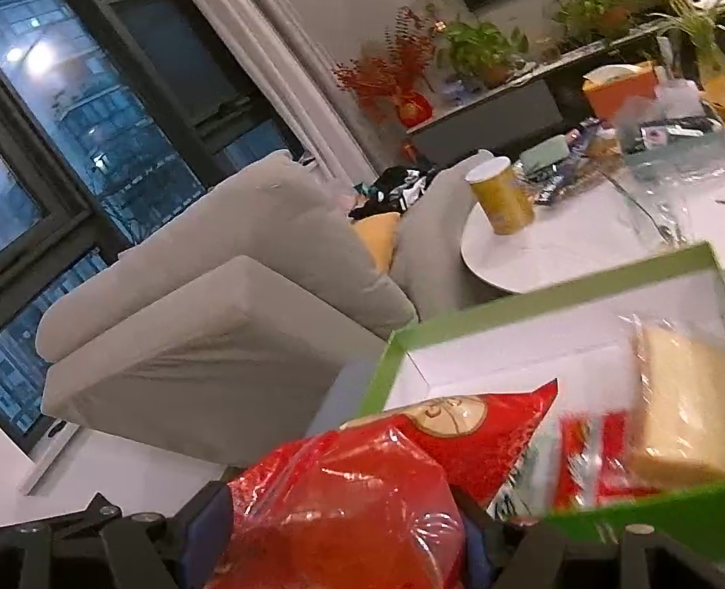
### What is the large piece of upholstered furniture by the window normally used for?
It is normally used for sitting or lounging on.

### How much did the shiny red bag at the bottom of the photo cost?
I can't tell its price from the photo.

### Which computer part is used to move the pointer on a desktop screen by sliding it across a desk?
A mouse

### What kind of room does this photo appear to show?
A living room

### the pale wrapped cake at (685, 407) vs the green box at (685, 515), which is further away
pale wrapped cake

